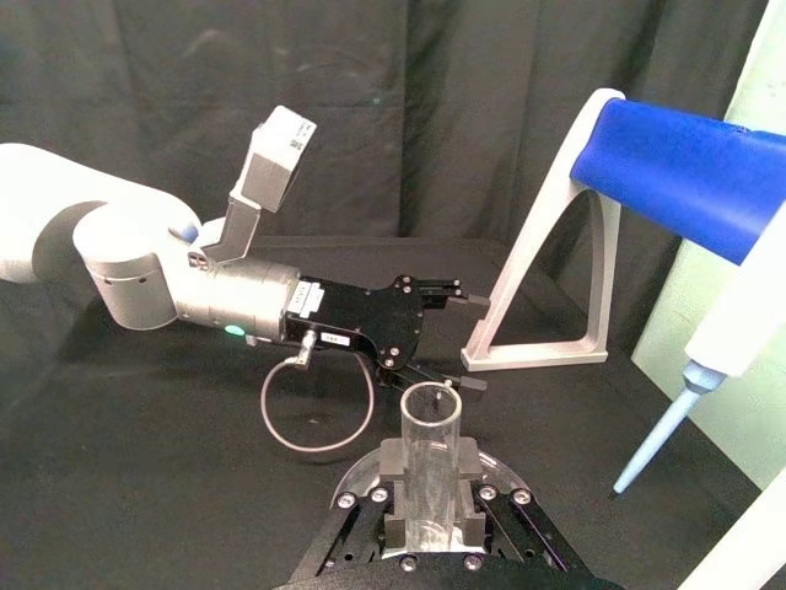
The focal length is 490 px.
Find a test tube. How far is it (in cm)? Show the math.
Position in the image: (430, 402)
Edge pixels: (404, 467), (457, 467)
Apparent size = 457 − 404 = 53 px
Actual size ≈ 1.5 cm
Distance = focal length × actual size ÷ apparent size = 490 × 1.5 ÷ 53 = 13.9 cm
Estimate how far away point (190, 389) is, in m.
0.443
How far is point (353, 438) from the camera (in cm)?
36.9
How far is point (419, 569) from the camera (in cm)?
9.3
